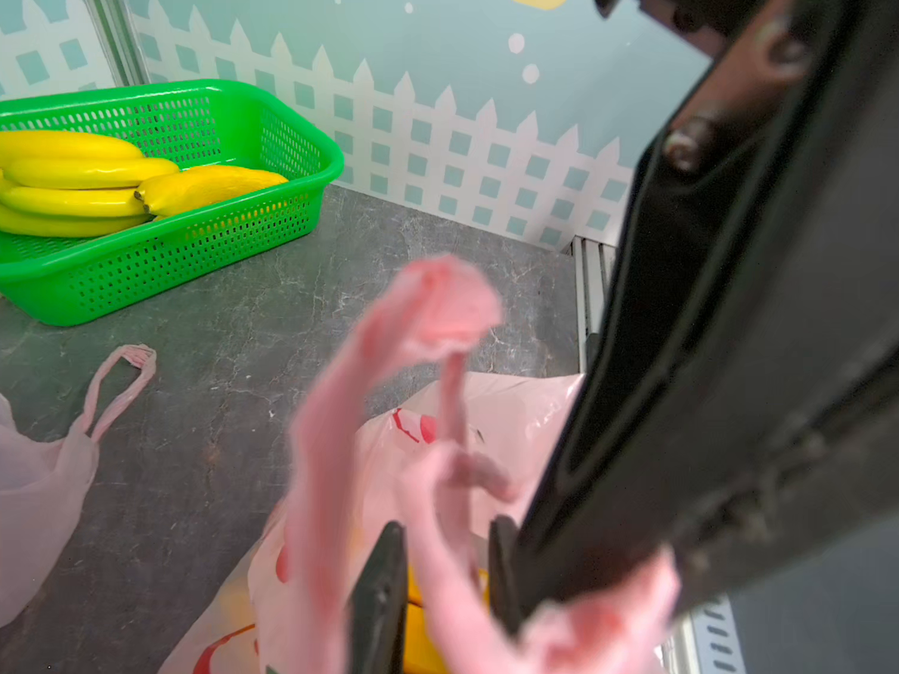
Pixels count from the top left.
the pink bag handle seen at (140, 356) offset from gripper (L/R): left 28.8 cm
the pink bag handle seen at (140, 356) depth: 37.5 cm
